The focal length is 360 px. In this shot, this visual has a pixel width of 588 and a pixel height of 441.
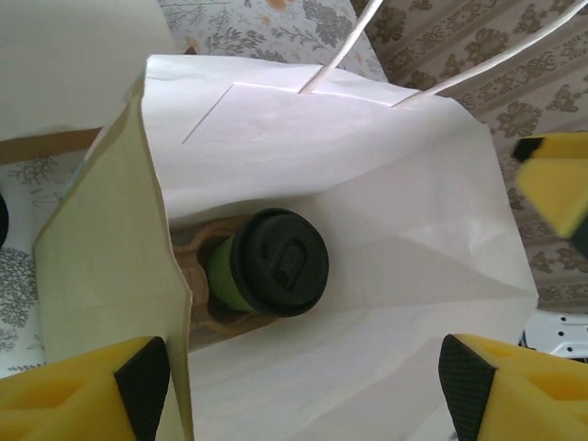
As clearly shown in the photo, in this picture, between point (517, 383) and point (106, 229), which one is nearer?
point (517, 383)

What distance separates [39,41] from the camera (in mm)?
282

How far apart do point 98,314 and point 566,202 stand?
0.708ft

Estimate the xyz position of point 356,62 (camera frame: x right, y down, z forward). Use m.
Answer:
(0.107, -0.288, 0.646)

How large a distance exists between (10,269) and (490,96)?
0.743 metres

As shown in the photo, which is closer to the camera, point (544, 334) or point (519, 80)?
point (544, 334)

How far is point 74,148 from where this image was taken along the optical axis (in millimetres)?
312

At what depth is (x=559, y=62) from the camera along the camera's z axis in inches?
22.58

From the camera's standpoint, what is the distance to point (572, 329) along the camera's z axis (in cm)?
41.2

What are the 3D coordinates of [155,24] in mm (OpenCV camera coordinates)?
(-140, -195, 352)

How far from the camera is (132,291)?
11.3cm

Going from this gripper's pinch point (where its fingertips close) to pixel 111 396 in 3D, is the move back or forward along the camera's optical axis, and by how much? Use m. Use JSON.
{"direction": "back", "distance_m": 0.025}

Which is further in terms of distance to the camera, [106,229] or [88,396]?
[106,229]

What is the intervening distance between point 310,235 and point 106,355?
0.220 metres

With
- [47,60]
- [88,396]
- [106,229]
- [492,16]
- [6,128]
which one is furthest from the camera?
[492,16]

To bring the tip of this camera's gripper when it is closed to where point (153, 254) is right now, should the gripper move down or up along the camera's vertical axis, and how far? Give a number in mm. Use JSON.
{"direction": "up", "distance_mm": 25}

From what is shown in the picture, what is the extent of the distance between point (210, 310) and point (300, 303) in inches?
3.64

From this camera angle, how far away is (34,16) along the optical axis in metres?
0.285

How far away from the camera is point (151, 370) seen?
85mm

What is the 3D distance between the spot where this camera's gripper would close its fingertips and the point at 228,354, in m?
0.236

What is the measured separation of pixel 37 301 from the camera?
274 mm

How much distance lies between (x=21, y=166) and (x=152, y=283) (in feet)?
0.890

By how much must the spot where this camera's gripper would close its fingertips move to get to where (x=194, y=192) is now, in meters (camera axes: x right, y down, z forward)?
(-0.073, -0.054, 0.154)

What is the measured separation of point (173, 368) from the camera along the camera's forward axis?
0.093 meters

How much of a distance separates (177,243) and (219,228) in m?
0.038

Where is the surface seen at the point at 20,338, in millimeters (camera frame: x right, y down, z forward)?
(-205, 87, 263)

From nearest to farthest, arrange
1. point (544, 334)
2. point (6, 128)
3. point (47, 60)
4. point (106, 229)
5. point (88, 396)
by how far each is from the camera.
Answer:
1. point (88, 396)
2. point (106, 229)
3. point (6, 128)
4. point (47, 60)
5. point (544, 334)
